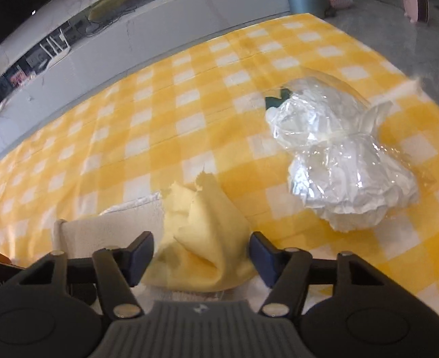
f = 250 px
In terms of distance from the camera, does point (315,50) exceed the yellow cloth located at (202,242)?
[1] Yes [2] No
1
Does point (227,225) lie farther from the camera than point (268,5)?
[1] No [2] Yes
1
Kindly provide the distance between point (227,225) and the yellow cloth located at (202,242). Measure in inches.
0.6 inches
